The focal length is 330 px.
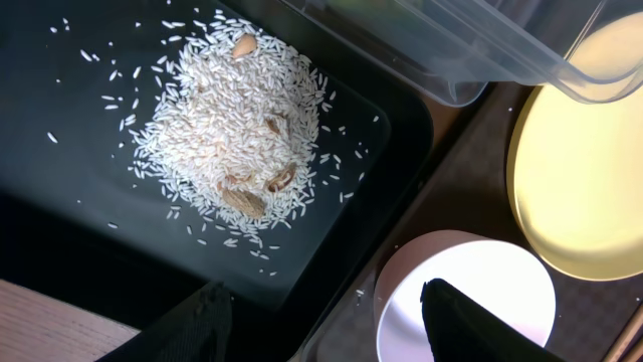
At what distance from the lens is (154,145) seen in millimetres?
191

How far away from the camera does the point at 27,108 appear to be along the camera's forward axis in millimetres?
178

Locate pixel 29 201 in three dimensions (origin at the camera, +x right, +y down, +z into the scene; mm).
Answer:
(-174, 12, 190)

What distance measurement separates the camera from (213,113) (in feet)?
0.60

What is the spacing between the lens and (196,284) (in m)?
0.22

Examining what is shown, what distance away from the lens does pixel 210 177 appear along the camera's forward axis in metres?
0.20

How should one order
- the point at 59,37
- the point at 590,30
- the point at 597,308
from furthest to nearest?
the point at 597,308
the point at 590,30
the point at 59,37

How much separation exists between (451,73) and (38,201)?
261mm

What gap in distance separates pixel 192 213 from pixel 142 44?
101 mm

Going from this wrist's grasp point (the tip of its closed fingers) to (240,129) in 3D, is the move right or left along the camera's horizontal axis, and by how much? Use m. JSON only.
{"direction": "left", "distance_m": 0.046}

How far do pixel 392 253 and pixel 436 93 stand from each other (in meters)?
0.11

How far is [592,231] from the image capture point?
25.0 centimetres

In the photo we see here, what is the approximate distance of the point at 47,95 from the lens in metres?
0.18

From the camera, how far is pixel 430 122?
0.566 ft

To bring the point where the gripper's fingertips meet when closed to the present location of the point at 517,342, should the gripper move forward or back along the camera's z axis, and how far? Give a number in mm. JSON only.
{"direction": "back", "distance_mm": 35}

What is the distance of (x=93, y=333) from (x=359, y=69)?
0.25 meters

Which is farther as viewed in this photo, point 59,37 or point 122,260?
point 122,260

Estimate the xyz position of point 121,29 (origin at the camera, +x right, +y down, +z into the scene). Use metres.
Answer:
(-0.110, -0.082, 0.176)

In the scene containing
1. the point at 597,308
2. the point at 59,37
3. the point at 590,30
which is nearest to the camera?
the point at 59,37

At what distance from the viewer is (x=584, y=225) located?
24.8cm

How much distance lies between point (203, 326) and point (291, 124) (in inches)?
5.41

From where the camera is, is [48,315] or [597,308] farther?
[597,308]

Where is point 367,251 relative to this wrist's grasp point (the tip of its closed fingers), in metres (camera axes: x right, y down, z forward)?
(0.026, 0.007, 0.095)

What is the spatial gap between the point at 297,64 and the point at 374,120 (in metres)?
0.06

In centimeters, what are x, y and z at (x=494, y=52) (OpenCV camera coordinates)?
(6.4, -4.8, 12.1)

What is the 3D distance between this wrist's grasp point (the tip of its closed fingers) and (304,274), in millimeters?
135

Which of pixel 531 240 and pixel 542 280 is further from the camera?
pixel 531 240
